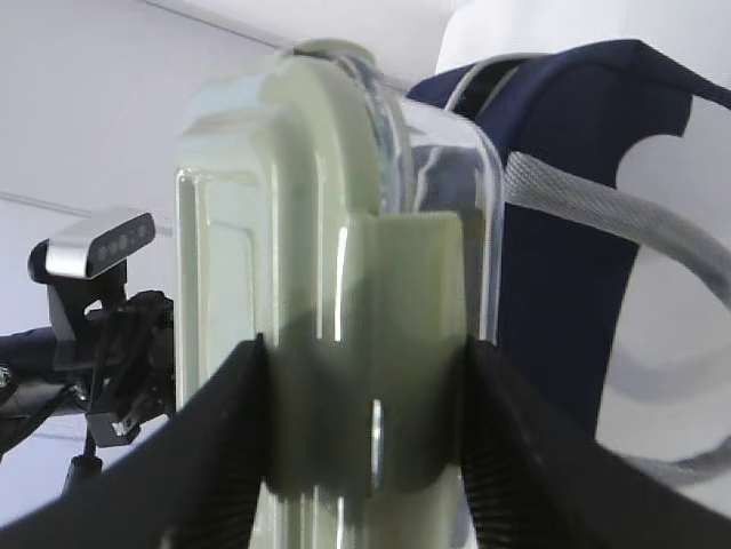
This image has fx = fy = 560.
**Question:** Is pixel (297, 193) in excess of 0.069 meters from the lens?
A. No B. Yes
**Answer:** B.

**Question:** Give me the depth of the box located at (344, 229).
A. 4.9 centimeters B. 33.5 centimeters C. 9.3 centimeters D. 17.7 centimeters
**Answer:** C.

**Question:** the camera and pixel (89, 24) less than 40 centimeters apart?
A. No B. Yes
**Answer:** A.

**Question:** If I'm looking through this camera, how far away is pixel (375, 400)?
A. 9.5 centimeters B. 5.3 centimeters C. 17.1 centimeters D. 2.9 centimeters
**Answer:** A.

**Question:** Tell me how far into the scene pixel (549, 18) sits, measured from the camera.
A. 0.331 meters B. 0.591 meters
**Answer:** B.

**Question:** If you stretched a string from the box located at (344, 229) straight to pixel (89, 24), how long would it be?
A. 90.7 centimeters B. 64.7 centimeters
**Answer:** A.

